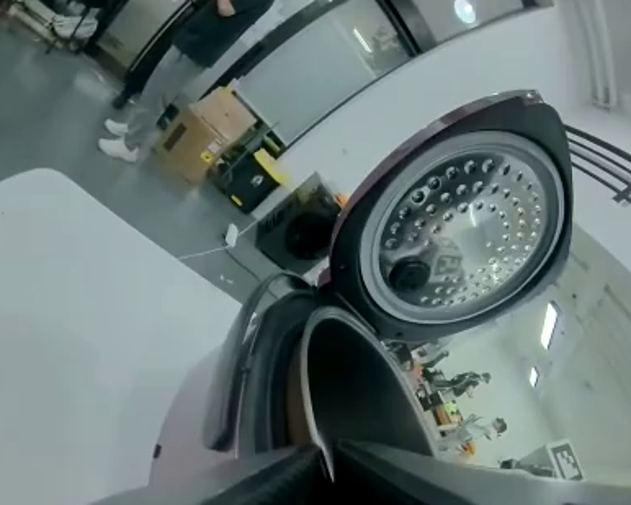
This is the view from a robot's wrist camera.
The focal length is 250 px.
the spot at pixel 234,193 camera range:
253.7 centimeters
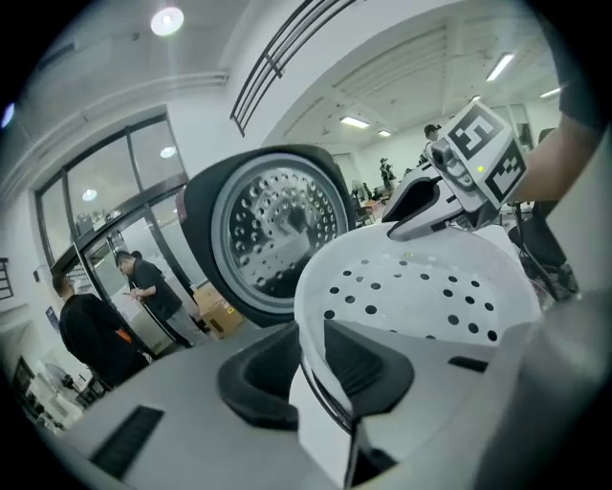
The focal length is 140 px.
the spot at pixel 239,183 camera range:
15.6 centimeters
